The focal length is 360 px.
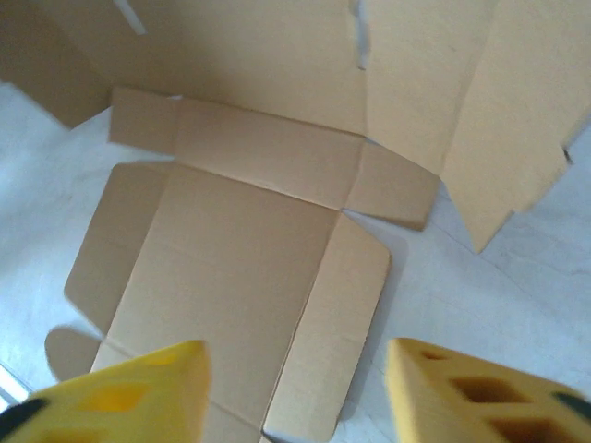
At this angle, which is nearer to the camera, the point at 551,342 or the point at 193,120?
the point at 551,342

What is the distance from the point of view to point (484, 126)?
15.0cm

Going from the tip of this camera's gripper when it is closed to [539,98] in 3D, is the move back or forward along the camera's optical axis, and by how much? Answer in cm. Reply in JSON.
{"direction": "forward", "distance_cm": 2.0}

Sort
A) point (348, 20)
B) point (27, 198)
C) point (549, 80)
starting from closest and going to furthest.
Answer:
1. point (549, 80)
2. point (348, 20)
3. point (27, 198)

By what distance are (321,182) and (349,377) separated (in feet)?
0.42

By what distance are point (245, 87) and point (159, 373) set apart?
21.8cm

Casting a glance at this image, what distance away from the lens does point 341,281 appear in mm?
233

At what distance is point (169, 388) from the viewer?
0.220 feet

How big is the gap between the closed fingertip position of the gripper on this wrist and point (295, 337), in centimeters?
14.7

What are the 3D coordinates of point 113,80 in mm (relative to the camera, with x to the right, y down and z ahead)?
(-141, -113, 286)

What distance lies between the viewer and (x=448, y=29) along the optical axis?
0.14 meters

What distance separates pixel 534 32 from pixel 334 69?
0.355 feet

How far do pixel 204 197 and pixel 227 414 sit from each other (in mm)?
153

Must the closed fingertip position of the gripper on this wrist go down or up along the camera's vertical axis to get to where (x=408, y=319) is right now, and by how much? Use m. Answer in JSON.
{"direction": "down", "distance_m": 0.023}

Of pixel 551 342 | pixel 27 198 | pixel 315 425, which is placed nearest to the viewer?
pixel 551 342

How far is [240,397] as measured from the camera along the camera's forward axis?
0.24 m

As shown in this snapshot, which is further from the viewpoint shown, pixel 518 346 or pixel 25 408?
pixel 518 346

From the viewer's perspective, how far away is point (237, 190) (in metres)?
0.27

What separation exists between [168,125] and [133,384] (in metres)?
0.26

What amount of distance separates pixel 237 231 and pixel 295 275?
5.4cm

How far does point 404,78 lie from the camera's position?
17.5 cm

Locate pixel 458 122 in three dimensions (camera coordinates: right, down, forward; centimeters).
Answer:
(8.0, -4.8, 17.3)

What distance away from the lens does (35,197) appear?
335 mm

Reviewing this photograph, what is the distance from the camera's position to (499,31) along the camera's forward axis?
0.12 m

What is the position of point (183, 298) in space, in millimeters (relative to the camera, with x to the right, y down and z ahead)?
(-79, 55, 265)

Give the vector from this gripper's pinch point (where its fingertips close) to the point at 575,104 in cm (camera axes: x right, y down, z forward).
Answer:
(7.7, -6.8, 0.6)
